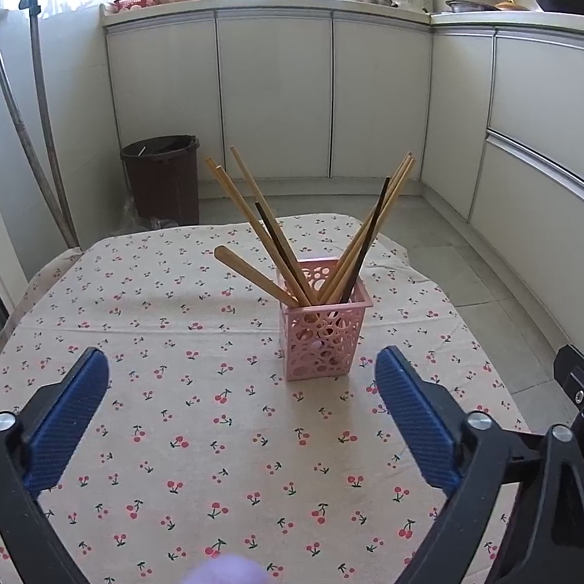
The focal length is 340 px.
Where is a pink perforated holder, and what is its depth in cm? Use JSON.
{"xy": [321, 334], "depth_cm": 29.3}
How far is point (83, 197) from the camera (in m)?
0.93
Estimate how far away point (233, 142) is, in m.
1.21
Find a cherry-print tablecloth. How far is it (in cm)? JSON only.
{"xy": [189, 395], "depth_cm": 32.2}
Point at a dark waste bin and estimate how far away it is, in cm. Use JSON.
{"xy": [164, 180], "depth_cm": 99.8}
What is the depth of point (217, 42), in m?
1.00
